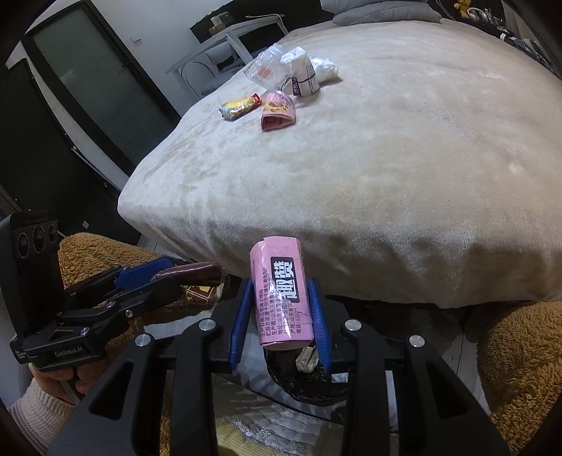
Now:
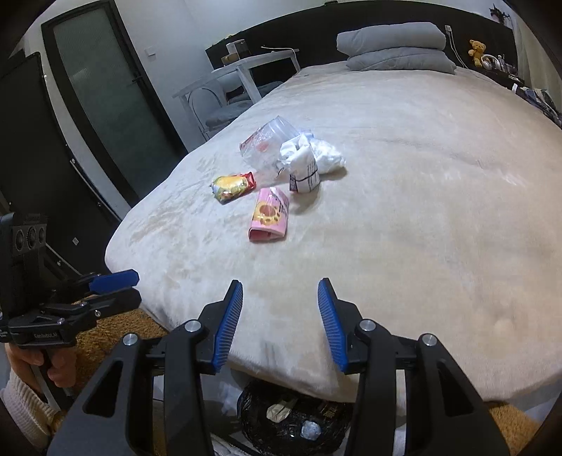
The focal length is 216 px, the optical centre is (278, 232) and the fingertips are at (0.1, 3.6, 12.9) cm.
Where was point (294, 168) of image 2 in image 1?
[294, 68]
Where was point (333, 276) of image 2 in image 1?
[343, 136]
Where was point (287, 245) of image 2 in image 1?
[298, 127]
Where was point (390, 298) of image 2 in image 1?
[400, 142]
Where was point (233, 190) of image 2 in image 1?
[241, 108]
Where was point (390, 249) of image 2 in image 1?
[390, 114]
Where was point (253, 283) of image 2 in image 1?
[270, 156]
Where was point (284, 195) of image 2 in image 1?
[289, 97]
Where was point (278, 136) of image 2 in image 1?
[277, 55]
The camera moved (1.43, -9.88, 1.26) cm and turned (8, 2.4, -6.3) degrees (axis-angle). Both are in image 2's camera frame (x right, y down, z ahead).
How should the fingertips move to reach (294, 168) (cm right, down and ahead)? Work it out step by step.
In image 1: (294, 68)
Lens distortion: too large to triangulate
Estimated depth ≈ 21.8 cm
Right of the camera ≈ 1.6 cm
Down from the camera ≈ -6.8 cm
Offset = (right, down, depth) − fingertips = (1.6, -6.8, 21.8) − (0.1, 3.6, 12.9) = (1.5, -10.4, 8.9) cm
Between the fingers? no
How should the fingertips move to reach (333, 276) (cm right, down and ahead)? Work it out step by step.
In image 1: (343, 136)
Lens distortion: too large to triangulate
Estimated depth ≈ 18.7 cm
Right of the camera ≈ 5.0 cm
Down from the camera ≈ 3.9 cm
Offset = (right, down, depth) − fingertips = (5.0, 3.9, 18.7) − (0.1, 3.6, 12.9) = (4.9, 0.3, 5.8) cm
Between the fingers? no
